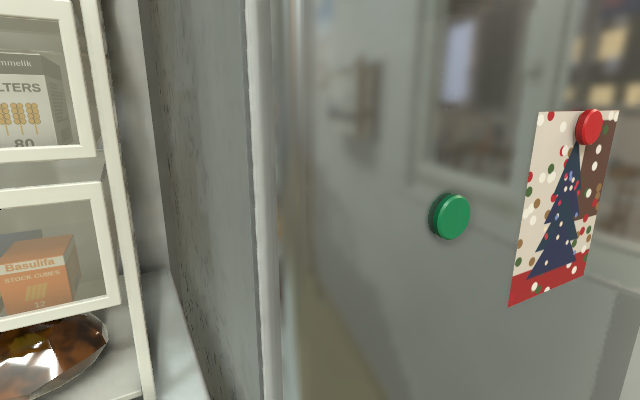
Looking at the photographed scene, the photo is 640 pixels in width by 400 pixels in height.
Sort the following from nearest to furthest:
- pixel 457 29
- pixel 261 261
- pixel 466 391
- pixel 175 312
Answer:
pixel 457 29
pixel 261 261
pixel 466 391
pixel 175 312

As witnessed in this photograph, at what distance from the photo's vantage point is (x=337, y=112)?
0.20 m

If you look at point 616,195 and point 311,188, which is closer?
point 311,188

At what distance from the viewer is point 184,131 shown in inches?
19.14

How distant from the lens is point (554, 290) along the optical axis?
372 millimetres

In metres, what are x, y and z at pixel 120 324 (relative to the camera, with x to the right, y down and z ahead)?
(-0.277, 0.173, 0.490)

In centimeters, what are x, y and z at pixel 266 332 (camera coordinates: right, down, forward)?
(-4.4, 10.9, 29.1)

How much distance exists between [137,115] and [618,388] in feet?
2.95

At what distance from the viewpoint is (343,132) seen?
202 millimetres

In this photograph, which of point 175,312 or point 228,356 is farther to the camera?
point 175,312

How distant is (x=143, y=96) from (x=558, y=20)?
59.2 cm

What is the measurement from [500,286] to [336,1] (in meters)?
0.28

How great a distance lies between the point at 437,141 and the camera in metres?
0.24

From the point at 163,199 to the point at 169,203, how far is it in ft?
0.07

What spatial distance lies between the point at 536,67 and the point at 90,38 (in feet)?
1.16

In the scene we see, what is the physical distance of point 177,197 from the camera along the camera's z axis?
666mm

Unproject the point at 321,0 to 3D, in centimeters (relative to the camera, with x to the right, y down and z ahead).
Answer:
(0.1, -10.1, 17.8)

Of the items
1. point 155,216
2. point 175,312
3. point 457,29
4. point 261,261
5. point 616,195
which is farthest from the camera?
point 155,216

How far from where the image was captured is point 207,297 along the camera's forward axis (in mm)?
494

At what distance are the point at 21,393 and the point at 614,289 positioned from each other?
0.68 m

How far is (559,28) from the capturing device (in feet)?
0.90

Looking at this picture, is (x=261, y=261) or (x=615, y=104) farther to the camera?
(x=615, y=104)

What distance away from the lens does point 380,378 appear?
0.883ft
